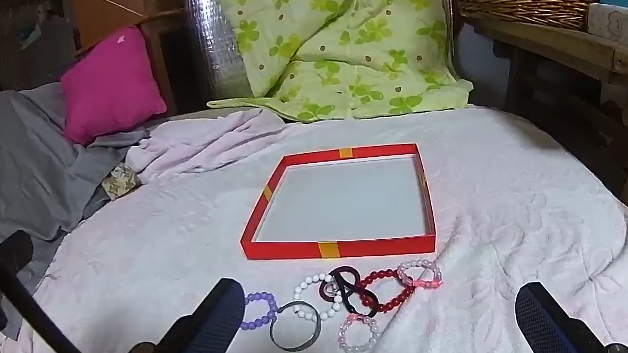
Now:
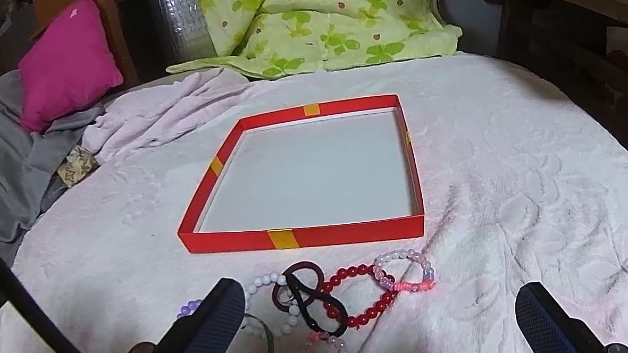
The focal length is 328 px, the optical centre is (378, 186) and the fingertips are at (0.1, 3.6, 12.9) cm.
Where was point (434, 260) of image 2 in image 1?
[442, 268]
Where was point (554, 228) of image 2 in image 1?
[535, 247]
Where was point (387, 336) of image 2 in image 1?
[407, 318]
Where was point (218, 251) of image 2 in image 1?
[273, 256]
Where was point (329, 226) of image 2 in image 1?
[365, 240]
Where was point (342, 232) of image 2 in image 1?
[374, 245]
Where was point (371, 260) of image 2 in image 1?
[396, 266]
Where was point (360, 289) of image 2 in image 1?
[387, 286]
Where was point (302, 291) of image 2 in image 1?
[345, 285]
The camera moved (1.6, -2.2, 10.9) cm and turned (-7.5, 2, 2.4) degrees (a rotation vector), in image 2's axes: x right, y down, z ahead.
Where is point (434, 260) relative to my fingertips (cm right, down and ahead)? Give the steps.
Same point in image 1: (442, 268)
Lens distortion: small
Without the rotation = (442, 268) rotated by (7.5, -2, -2.4) degrees = (431, 221)
Disparity in y = 221 − 260 = -39 px
Pixels from centre = 221 − 186 = 35 px
Depth = (focal length × move down − pixels from centre × move ahead) ÷ disparity = (328 × (-2.2) − 35 × 10.9) ÷ (-39) = (-721.6 − 381.5) ÷ (-39) = -1103.1 ÷ (-39) = 28.3 cm
Right of the camera ≈ 5.0 cm
Down from the camera ≈ 6.6 cm
From the fingertips = (right, down, depth) − fingertips = (5.0, 6.6, 28.3) − (0.1, 3.6, 12.9) = (4.9, 3.0, 15.4) cm
Is that point where the fingertips would close? no
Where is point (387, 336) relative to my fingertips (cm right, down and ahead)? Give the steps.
Same point in image 1: (407, 318)
Lens distortion: small
Without the rotation = (407, 318) rotated by (7.5, -2, -2.4) degrees = (399, 269)
Disparity in y = 269 − 336 = -67 px
Pixels from centre = 269 − 186 = 83 px
Depth = (focal length × move down − pixels from centre × move ahead) ÷ disparity = (328 × (-2.2) − 83 × 10.9) ÷ (-67) = (-721.6 − 904.7) ÷ (-67) = -1626.3 ÷ (-67) = 24.3 cm
Right of the camera ≈ 0.8 cm
Down from the camera ≈ 12.0 cm
From the fingertips = (right, down, depth) − fingertips = (0.8, 12.0, 24.3) − (0.1, 3.6, 12.9) = (0.7, 8.4, 11.4) cm
Is that point where the fingertips would close? no
